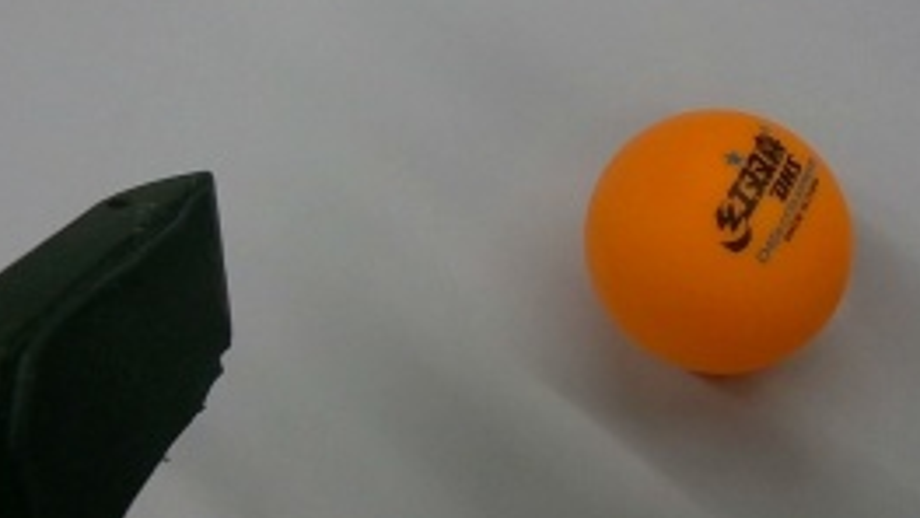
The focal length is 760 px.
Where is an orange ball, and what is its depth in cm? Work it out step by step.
Position in the image: (715, 225)
Opposite edges: (625, 147), (813, 335)
Apparent span = √((813 - 625)² + (335 - 147)²) = 266 px
Physical span ≈ 3.6 cm
Depth = focal length × physical span / apparent span = 760 × 3.6 / 266 = 10.3 cm
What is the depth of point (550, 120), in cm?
15.3
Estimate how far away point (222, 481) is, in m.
0.121
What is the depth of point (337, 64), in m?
0.162
